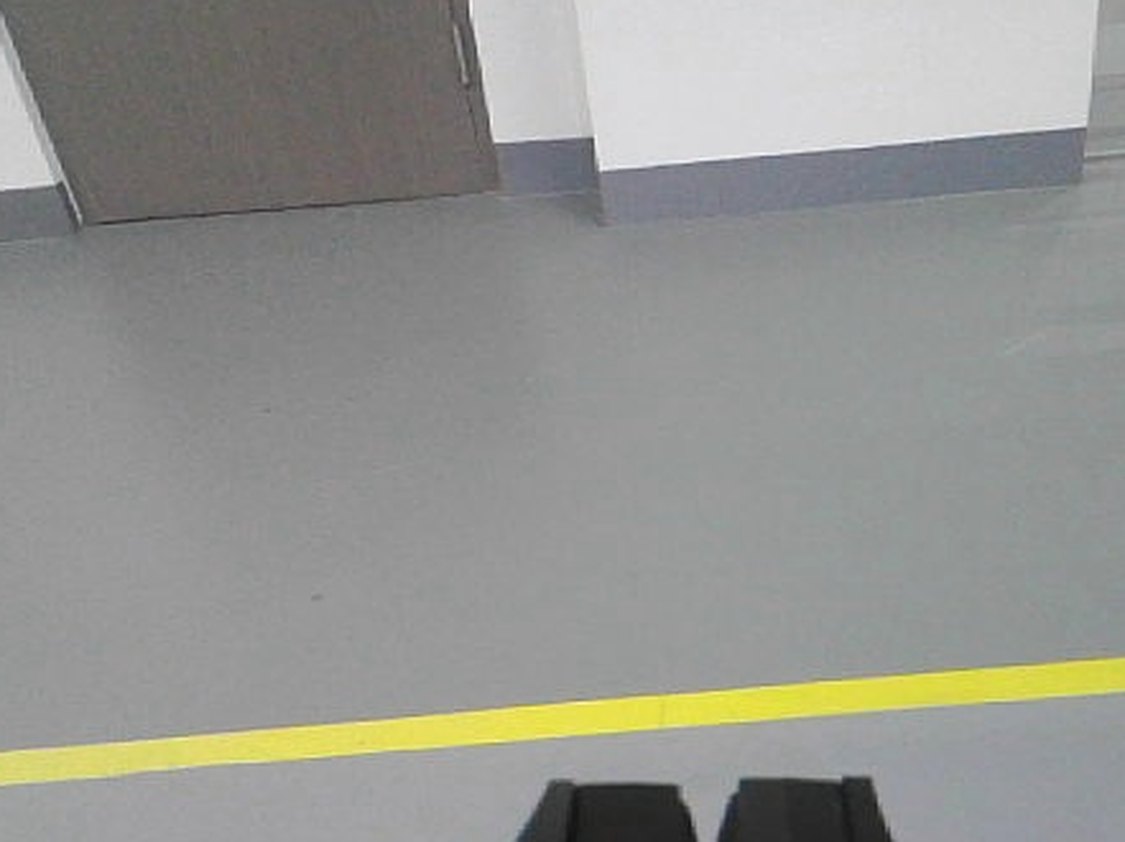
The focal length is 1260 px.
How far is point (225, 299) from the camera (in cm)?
257.9
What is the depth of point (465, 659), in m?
1.571
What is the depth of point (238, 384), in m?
2.261
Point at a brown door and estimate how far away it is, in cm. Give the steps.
Position in the image: (258, 95)
Opposite edges: (39, 107), (485, 107)
Apparent size = 485 - 39 = 446 px
Real size ≈ 98.4 cm
Depth = focal length · real size / apparent size = 1260 · 98.4 / 446 = 278.0 cm
